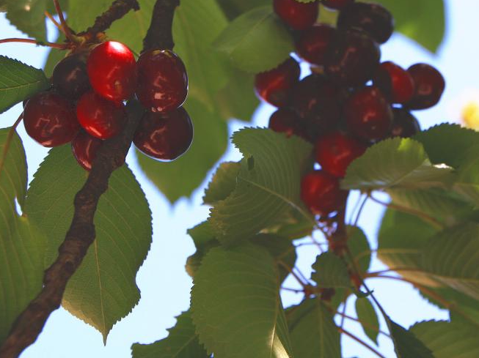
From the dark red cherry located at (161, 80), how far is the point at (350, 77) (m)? 0.103 m
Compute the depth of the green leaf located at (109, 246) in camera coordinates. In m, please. 0.458 m
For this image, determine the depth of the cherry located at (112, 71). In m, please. 0.410 m
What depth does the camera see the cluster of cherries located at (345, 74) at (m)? 0.491 m
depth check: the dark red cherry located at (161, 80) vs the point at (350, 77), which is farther The point at (350, 77)
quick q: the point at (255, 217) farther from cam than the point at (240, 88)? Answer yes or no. No
